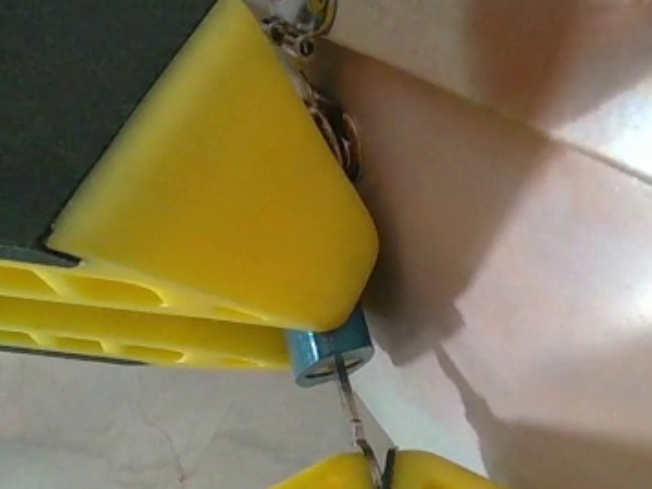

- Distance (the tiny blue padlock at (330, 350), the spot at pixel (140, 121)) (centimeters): 4.3
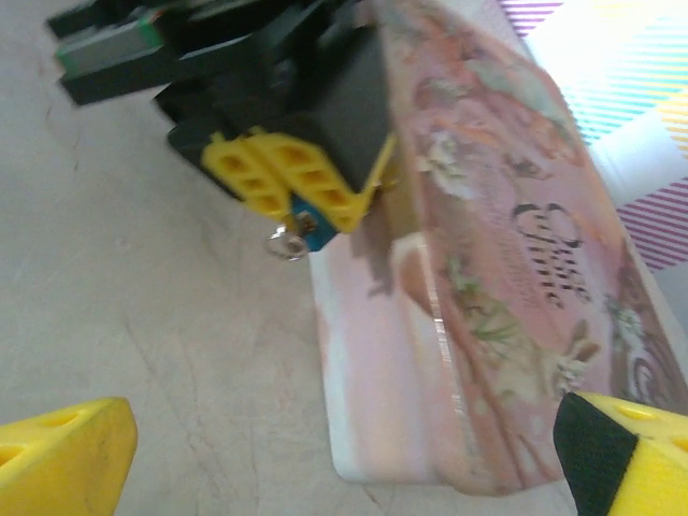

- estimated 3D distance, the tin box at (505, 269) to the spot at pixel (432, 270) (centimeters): 4.3
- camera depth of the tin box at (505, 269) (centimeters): 17.5
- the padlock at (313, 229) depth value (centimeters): 15.7
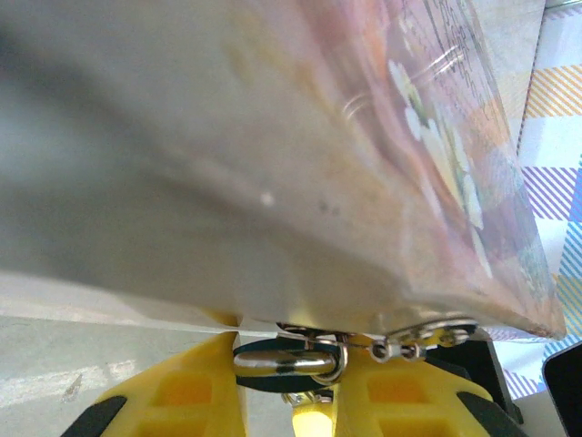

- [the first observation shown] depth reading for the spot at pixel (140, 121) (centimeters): 7.3
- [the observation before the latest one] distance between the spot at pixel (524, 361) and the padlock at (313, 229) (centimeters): 9.2
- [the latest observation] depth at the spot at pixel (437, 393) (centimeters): 6.4
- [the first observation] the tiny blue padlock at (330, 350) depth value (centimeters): 10.0
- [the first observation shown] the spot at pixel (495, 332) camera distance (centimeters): 7.7
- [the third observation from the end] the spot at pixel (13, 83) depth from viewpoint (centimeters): 7.3
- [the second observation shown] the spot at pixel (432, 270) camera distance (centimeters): 15.0
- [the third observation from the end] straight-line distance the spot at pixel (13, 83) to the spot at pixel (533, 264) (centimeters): 5.4
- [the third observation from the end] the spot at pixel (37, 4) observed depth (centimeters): 7.5
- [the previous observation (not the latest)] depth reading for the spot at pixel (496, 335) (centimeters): 15.4
